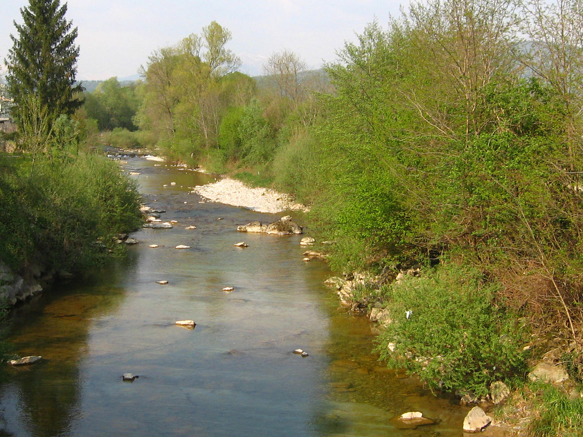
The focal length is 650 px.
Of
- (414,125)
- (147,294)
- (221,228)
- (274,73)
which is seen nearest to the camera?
(414,125)

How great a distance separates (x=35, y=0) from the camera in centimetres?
4318

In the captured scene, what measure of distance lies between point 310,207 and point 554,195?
61.3 feet

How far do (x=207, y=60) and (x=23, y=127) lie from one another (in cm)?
4469

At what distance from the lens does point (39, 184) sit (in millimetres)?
22036

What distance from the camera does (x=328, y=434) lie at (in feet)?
37.2

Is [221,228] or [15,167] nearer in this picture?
[15,167]

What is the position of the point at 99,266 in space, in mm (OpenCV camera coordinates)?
(-6995, 1731, 23436)

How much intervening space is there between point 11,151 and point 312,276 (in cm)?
1496

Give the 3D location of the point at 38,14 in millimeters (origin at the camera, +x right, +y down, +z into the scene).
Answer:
(-17246, -13915, 43177)

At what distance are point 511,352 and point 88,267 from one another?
16.3 m

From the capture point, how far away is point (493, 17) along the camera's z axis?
1492 cm

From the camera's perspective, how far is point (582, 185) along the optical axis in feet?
38.5

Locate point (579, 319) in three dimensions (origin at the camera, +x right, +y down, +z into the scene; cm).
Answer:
(508, 179, 1193)

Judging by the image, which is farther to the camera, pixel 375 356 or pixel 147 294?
pixel 147 294

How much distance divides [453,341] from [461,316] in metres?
0.49

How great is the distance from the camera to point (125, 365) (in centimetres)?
1435

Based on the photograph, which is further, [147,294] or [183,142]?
[183,142]

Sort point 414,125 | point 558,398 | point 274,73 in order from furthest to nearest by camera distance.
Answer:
point 274,73
point 414,125
point 558,398

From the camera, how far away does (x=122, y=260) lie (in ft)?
83.2

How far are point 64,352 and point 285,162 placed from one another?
2531cm

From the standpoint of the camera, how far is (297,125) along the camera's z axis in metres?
44.2

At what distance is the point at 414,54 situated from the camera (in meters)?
18.2
